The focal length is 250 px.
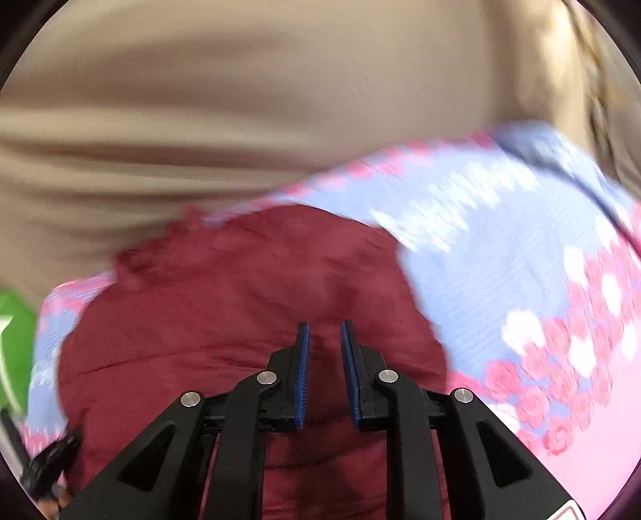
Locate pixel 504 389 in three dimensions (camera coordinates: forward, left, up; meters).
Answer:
(0.129, -0.134, -0.088)

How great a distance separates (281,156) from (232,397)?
284 mm

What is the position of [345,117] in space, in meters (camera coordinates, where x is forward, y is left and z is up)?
(0.266, -0.029, 0.187)

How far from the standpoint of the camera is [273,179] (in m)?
0.31

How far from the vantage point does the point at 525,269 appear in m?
0.17

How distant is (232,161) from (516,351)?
0.35 m

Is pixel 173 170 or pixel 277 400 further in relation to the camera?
pixel 173 170

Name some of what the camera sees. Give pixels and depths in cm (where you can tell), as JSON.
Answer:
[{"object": "bed cover", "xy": [500, 248], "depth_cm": 19.3}, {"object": "jacket", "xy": [248, 300]}]

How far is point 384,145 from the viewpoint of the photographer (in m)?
0.31

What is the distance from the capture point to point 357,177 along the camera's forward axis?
30.0cm

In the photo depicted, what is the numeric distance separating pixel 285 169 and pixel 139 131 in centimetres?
19.6

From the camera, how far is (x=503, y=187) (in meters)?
0.22

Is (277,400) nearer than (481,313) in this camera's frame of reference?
Yes

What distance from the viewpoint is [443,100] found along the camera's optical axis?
0.863 ft

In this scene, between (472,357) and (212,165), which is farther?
(212,165)

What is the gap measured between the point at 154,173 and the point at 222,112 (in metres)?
0.12

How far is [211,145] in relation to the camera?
24.4 centimetres

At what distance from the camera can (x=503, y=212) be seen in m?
0.21
